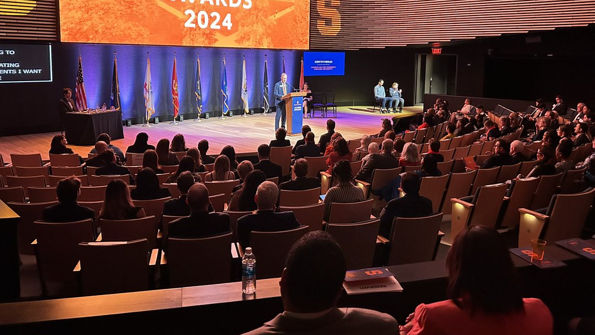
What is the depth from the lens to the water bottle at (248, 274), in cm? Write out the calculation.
Opposite edges: (249, 247), (248, 295)
True size across the view ≈ 25.2 cm
Apparent size = √((249 - 248)² + (295 - 247)²) = 48 px
Focal length ≈ 460 px
Distance = focal length × true size / apparent size = 460 × 25.2 / 48 = 241.5 cm
